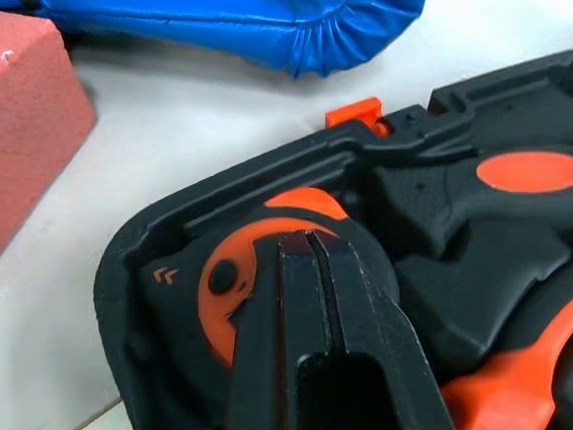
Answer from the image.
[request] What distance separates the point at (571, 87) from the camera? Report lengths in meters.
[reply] Roughly 0.167 meters from the viewpoint.
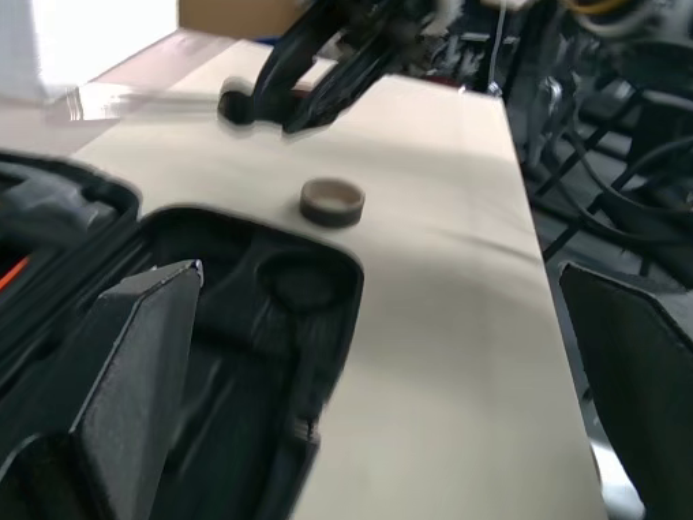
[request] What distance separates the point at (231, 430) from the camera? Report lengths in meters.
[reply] Roughly 0.215 meters from the viewpoint.
